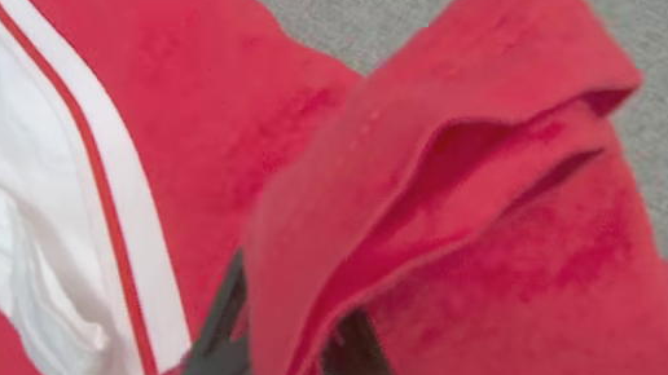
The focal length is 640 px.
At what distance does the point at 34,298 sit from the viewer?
172mm

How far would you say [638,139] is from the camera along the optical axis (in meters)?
0.179

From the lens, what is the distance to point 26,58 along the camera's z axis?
20.6 centimetres

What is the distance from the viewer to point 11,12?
0.215 metres

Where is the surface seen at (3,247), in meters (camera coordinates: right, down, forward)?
(-0.099, 0.018, 0.180)

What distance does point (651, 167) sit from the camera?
177mm

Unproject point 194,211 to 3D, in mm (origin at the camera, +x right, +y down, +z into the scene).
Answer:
(-41, 7, 184)

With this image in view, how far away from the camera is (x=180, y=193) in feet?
0.610

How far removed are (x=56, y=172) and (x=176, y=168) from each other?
0.130 ft

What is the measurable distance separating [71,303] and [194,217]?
43 millimetres

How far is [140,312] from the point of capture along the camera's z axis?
17.6 cm

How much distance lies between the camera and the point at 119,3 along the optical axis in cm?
21.2

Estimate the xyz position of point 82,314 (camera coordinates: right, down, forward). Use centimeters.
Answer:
(-7.3, 3.7, 17.6)

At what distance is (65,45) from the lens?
208mm
